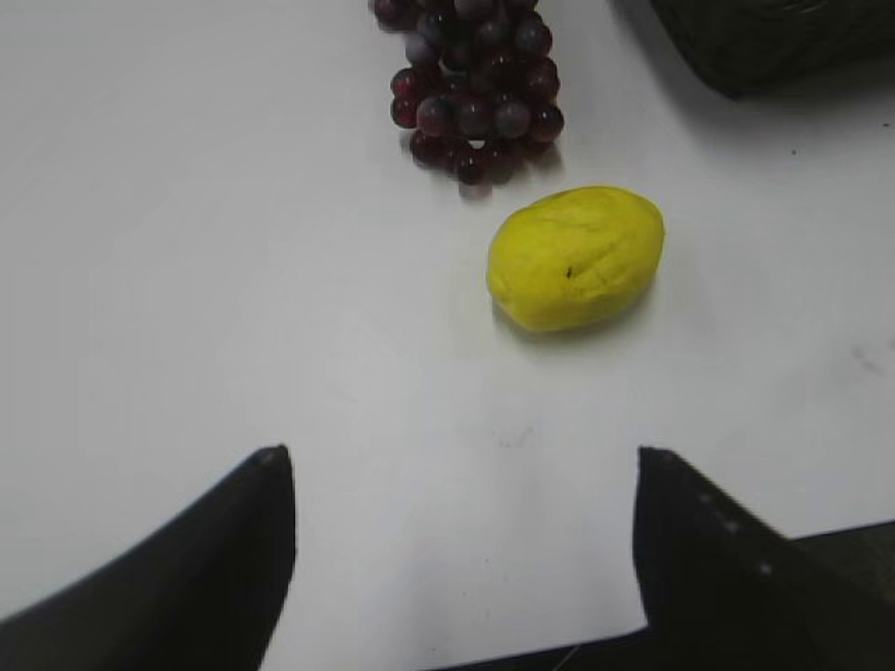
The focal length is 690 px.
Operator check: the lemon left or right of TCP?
Right.

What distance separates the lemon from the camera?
Approx. 263 millimeters.

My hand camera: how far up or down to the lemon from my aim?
2 millimeters up.

